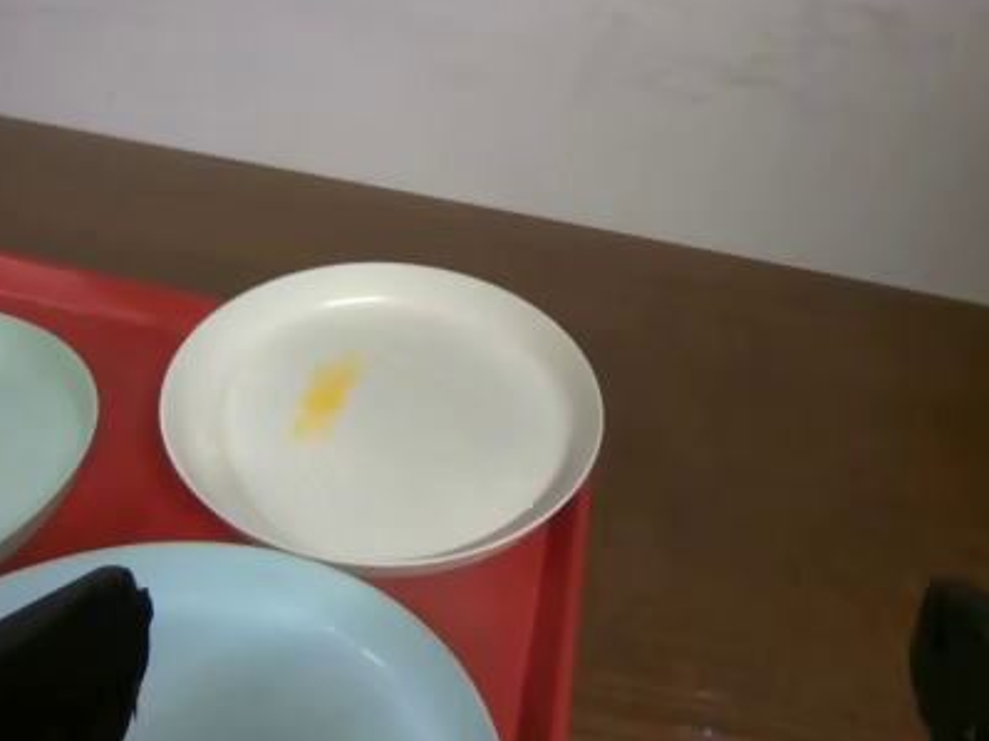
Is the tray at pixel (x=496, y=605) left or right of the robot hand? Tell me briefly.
For the tray, it's left.

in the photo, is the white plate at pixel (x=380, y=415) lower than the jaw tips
No.

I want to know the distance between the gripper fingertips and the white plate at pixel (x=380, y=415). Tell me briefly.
Close to 27.6 centimetres.

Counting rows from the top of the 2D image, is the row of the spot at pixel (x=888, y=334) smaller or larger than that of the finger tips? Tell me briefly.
The row number is smaller for the spot at pixel (x=888, y=334).

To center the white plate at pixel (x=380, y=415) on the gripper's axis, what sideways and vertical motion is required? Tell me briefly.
Move 6.7 centimetres left and 12.0 centimetres down.

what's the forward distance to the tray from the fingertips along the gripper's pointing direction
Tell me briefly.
That'd be 15.3 centimetres.

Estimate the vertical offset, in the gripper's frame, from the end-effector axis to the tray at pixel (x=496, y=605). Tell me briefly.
Go 14.8 centimetres down.

